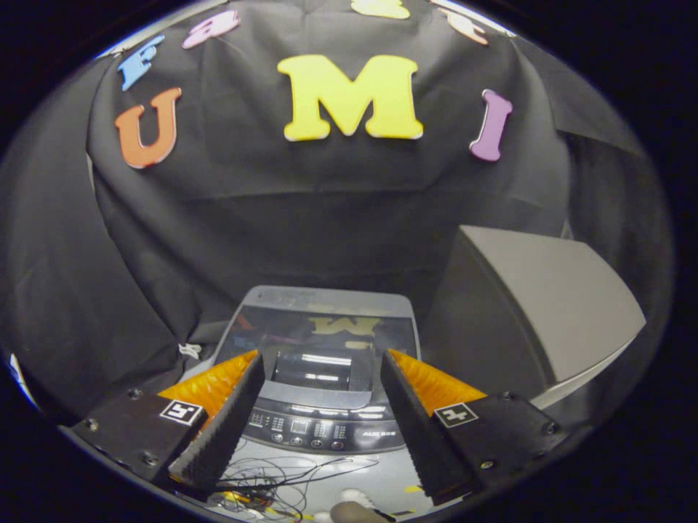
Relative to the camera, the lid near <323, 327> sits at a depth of 42.2 centimetres.
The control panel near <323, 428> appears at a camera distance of 25.9 centimetres.
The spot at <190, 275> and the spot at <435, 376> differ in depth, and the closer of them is the spot at <435, 376>.
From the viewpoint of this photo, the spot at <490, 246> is 28.7 centimetres away.
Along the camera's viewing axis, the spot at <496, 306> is 23.4 centimetres out.
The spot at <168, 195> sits 57.0 centimetres from the camera.
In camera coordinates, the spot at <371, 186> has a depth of 61.2 centimetres.
